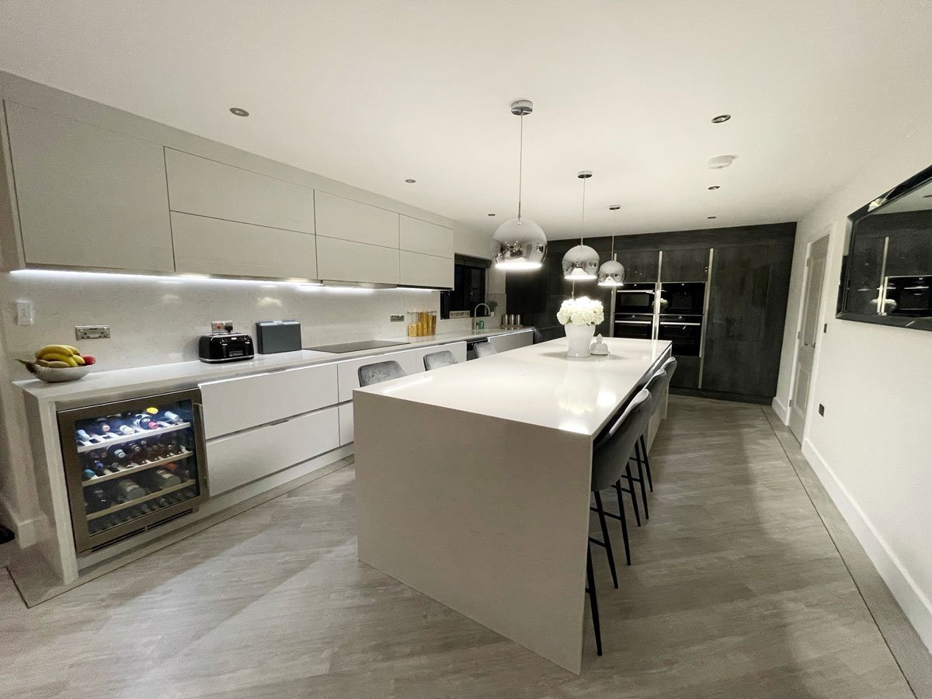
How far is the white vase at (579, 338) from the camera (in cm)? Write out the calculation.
Endpoints: (579, 324), (579, 358)
Real size ≈ 26.2 cm
Size in the image = 358 - 324 = 34 px
Focal length ≈ 390 px
Distance from the camera = focal length × real size / size in the image = 390 × 26.2 / 34 = 300.5 cm
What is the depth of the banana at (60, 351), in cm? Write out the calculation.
Endpoints: (35, 353), (79, 352)
Real size ≈ 22.2 cm
Size in the image = √((79 - 35)² + (353 - 352)²) = 44 px
Distance from the camera = focal length × real size / size in the image = 390 × 22.2 / 44 = 196.8 cm
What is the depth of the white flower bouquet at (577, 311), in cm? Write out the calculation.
Endpoints: (556, 313), (604, 314)
Real size ≈ 36.0 cm
Size in the image = √((604 - 556)² + (314 - 313)²) = 48 px
Distance from the camera = focal length × real size / size in the image = 390 × 36.0 / 48 = 292.5 cm
